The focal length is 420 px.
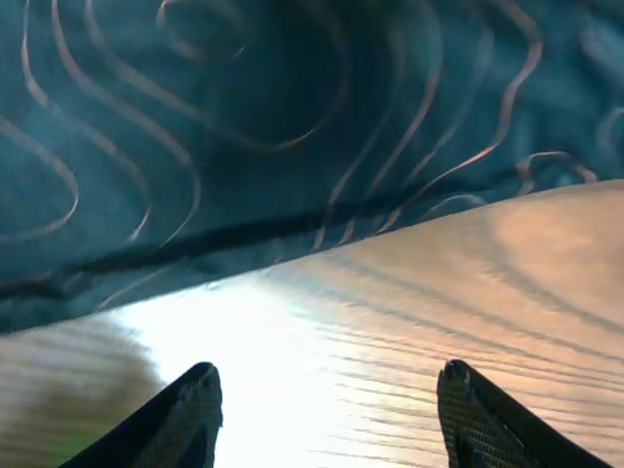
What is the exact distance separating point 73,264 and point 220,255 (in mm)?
51

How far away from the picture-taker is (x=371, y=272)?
0.174m

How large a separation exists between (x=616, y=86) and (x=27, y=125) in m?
0.232

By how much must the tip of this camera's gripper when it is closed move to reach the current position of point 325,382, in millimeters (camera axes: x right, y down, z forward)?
(3, 28, 81)

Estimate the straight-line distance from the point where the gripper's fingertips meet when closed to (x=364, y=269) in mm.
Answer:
82

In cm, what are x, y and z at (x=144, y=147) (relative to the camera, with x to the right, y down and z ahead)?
(-5.9, -3.1, 15.3)

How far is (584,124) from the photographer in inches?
6.97

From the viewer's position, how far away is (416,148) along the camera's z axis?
6.63 inches

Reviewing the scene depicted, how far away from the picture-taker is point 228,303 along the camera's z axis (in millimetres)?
166

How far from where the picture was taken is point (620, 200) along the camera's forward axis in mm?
189

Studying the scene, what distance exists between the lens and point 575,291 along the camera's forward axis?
19.1cm

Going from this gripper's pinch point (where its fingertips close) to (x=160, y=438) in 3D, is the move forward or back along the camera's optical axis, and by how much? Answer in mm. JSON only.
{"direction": "back", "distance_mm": 29}

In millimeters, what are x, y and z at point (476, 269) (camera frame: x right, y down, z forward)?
(72, 16, 181)

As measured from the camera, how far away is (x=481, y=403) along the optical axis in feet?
0.229

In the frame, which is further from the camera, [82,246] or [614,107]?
[614,107]

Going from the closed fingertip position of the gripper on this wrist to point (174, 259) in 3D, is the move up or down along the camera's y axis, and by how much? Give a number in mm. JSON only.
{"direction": "up", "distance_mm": 24}

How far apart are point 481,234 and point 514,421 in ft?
0.419

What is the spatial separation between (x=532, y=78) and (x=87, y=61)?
0.557ft

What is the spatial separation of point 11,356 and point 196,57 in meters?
0.127

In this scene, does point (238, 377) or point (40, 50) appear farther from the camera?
point (238, 377)

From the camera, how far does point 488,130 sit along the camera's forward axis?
0.172m

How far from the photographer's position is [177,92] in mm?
152

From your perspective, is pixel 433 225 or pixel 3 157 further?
pixel 433 225

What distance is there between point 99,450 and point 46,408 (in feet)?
0.417

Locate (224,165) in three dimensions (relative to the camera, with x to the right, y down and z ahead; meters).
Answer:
(-0.032, -0.025, 0.158)
